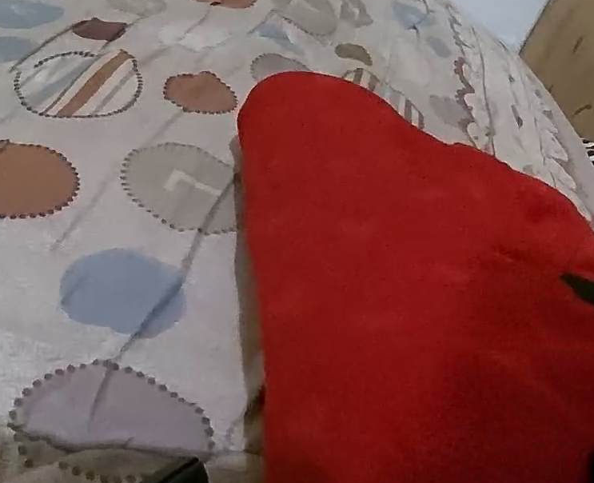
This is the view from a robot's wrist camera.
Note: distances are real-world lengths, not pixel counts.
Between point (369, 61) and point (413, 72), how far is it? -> 5 cm
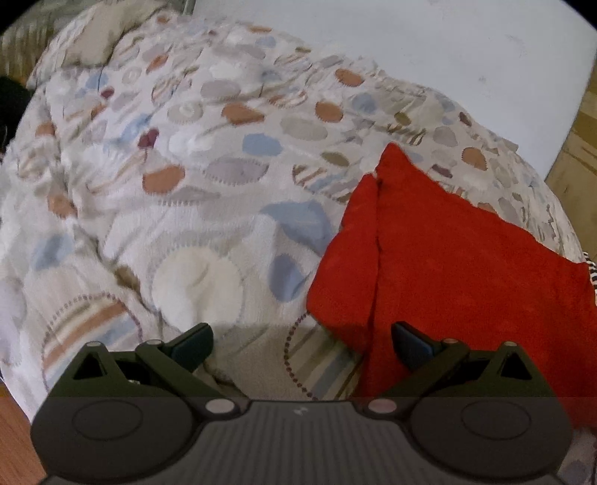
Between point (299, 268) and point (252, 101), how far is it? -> 31 cm
